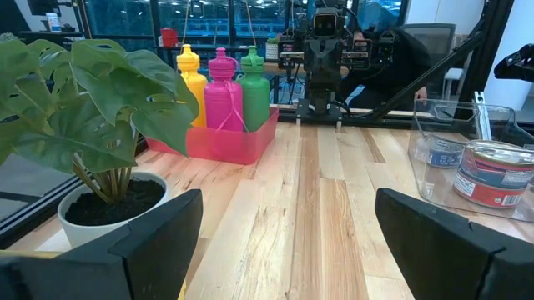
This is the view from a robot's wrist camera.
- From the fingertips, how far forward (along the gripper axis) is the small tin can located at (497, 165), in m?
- 0.247 metres.
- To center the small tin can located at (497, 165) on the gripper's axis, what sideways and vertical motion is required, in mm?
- 307 millimetres right; 88 millimetres down.
